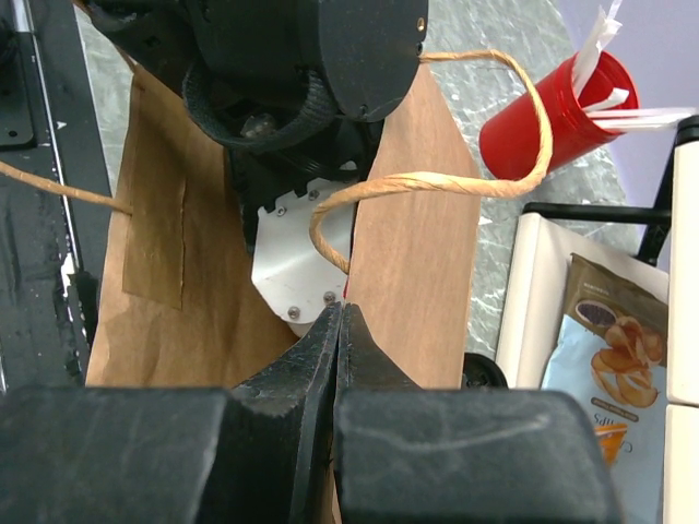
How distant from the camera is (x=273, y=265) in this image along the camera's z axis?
20.3 centimetres

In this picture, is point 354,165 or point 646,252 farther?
point 646,252

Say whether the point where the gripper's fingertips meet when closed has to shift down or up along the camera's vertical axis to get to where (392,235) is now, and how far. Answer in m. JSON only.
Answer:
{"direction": "up", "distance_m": 0.029}

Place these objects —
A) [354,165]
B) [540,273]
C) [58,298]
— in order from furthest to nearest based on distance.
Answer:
[540,273] → [58,298] → [354,165]

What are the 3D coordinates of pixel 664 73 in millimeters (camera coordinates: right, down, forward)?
(439, -266, 607)

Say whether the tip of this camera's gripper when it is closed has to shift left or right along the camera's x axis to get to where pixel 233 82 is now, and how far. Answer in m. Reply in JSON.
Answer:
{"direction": "left", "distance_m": 0.037}

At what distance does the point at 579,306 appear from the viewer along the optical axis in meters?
0.511

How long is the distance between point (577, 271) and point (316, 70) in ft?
1.663

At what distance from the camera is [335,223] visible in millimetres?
203

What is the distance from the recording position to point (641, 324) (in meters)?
0.522

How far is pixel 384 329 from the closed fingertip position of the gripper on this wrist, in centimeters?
3.9

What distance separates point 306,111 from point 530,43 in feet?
2.231

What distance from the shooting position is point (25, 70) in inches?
15.73

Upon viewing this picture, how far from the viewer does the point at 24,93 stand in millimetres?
392

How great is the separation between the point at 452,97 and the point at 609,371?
1.316 feet

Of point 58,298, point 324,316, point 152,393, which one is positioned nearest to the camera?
point 152,393

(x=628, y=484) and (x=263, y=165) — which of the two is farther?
(x=628, y=484)

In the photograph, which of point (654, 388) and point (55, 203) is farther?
point (654, 388)

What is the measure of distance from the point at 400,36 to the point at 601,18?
36.4cm

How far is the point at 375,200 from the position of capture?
0.174 meters

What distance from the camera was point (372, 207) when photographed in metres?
0.172

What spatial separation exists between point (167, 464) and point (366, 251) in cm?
13.9

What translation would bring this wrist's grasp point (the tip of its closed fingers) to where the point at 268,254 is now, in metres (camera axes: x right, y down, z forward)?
(-0.038, -0.021, 0.060)

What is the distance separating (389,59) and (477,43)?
581 mm

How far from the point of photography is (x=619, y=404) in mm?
501

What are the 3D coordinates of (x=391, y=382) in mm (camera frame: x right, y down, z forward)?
(6, 23, 81)

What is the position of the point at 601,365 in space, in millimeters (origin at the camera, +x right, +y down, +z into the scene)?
(289, 125, 505)
